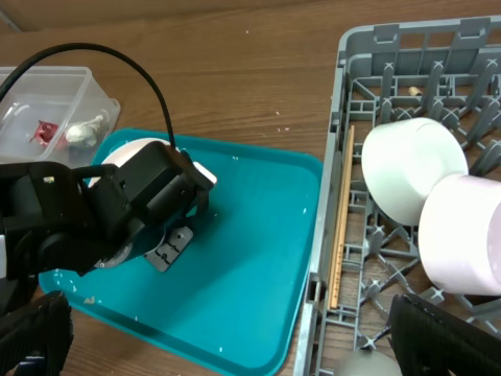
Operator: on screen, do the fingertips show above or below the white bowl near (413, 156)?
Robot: below
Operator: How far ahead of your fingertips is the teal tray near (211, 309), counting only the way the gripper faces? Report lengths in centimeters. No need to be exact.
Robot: about 26 cm
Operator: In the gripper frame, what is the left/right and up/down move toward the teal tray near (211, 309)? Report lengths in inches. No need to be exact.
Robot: left: 1 in, then down: 10 in
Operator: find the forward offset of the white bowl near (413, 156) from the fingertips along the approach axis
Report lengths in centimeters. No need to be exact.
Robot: about 24 cm
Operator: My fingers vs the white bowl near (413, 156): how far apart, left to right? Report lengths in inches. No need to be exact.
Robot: right: 7 in
